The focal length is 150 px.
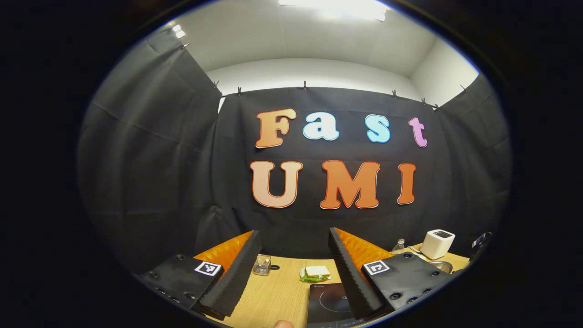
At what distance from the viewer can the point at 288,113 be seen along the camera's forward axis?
3.130 feet

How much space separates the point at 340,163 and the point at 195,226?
898 millimetres

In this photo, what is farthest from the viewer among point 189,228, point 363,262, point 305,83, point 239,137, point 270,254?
point 305,83

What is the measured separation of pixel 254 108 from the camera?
1008 mm

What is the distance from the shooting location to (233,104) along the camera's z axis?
100.4 centimetres

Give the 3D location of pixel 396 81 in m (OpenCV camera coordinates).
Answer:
(1.990, -1.781, 1.744)

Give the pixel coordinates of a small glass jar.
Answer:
(262, 264)

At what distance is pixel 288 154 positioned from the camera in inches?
33.84

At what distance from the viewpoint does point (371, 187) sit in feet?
2.406

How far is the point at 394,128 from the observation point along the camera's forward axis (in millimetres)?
815

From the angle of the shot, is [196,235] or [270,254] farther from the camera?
[270,254]

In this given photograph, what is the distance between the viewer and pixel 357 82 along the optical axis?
1823mm

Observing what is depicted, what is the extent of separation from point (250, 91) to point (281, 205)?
1.053 m

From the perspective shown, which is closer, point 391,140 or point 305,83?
point 391,140

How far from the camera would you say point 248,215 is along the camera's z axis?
0.811m

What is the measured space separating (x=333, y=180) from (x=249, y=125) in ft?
2.275

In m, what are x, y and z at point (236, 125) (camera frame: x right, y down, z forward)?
(-0.392, -0.328, 0.966)

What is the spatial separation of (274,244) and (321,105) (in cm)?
109.6
